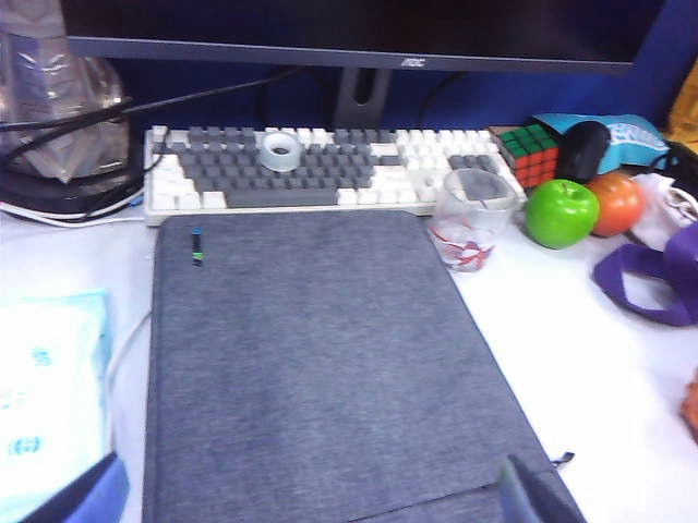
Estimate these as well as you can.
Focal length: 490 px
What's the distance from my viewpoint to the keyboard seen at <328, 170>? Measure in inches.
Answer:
22.0
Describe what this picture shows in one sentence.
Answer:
A cluttered workspace with a monitor, a keyboard, a dark gray mat, a clear cup, a puzzle cube and some fruit-like objects.
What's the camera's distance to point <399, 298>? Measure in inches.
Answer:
18.0
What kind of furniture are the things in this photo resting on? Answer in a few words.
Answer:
A white desk
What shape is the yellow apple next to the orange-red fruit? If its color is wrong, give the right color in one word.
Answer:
Green
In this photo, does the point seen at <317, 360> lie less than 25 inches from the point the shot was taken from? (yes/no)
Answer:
Yes.
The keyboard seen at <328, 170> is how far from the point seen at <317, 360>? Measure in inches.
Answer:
9.8
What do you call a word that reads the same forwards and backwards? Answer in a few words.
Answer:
A palindrome
